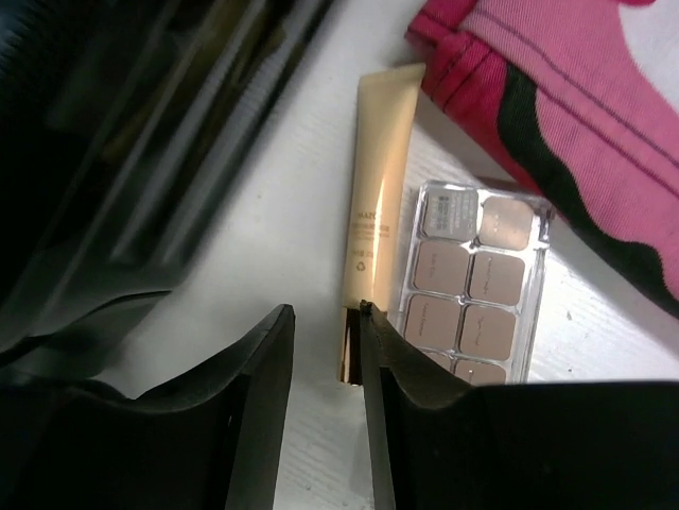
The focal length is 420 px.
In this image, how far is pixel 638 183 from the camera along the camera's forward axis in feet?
0.443

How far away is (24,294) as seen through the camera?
0.085 metres

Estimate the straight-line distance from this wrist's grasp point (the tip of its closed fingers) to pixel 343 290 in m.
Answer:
0.018

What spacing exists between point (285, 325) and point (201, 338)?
0.233 feet

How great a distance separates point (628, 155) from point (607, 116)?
0.014 m

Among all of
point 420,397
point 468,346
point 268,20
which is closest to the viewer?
point 420,397

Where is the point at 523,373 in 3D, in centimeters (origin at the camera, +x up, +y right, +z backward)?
(-4.6, 7.3, -16.6)

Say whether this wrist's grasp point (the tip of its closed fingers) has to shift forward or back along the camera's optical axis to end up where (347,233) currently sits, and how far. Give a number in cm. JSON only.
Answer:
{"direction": "forward", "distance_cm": 2.6}

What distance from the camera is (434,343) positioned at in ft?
0.526

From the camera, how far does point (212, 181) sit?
144 millimetres

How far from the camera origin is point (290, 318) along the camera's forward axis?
13.6 cm

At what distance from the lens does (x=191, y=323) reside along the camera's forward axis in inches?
7.07

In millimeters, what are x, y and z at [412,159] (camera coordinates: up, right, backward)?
(41, 29, -174)

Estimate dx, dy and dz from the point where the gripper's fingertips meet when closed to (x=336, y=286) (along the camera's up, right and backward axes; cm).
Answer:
(0.7, 0.3, -2.5)

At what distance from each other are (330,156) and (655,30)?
117 mm

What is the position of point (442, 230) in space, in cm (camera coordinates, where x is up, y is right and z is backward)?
(1.1, 3.9, -16.2)

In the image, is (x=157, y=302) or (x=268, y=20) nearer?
(x=268, y=20)

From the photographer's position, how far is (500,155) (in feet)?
0.502

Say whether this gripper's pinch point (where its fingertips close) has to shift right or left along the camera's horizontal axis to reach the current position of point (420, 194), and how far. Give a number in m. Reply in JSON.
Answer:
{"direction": "right", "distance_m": 0.037}

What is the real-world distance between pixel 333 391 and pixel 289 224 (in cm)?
7.2

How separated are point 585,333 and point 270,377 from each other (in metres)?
0.131

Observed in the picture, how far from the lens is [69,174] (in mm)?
78

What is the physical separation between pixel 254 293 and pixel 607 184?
137 mm

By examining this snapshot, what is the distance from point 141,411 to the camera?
0.041 meters

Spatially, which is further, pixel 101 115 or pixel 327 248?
pixel 327 248

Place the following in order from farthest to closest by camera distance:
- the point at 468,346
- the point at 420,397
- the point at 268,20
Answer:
the point at 468,346, the point at 268,20, the point at 420,397
